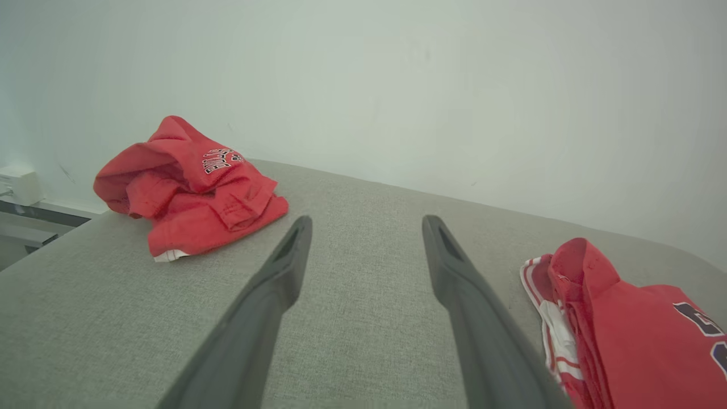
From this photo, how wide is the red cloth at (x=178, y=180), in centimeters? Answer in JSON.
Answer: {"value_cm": 12.6}
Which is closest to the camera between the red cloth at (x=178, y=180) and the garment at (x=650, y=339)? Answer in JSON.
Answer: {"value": "garment"}
